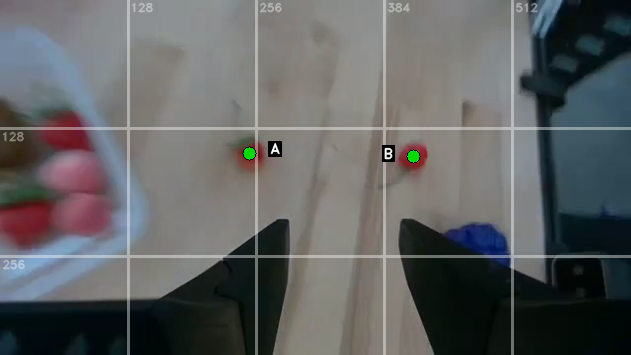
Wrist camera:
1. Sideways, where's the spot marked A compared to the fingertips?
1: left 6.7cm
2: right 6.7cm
1: left 6.7cm
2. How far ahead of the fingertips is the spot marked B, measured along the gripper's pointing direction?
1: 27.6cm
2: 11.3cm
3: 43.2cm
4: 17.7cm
4: 17.7cm
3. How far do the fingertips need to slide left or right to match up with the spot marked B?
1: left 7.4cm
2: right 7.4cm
2: right 7.4cm
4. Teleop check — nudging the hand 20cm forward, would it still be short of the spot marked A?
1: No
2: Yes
1: No
